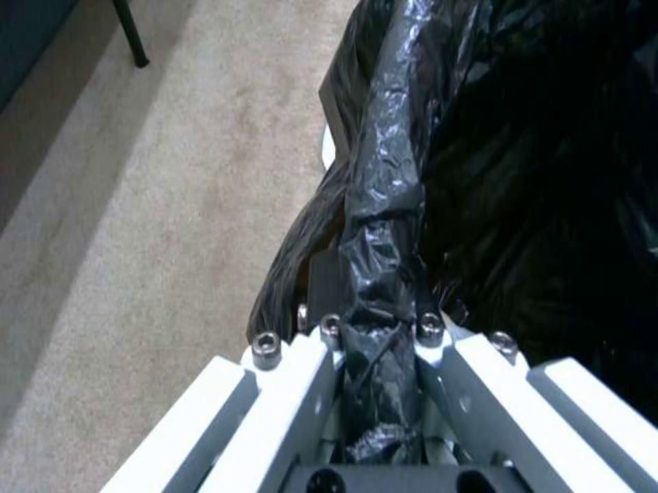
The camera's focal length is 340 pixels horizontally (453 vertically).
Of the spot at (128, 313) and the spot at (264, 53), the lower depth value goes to the spot at (128, 313).
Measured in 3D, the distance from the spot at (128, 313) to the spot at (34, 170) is 301 millimeters.
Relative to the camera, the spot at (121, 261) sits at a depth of 551 millimeters.
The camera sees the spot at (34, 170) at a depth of 604 millimeters.
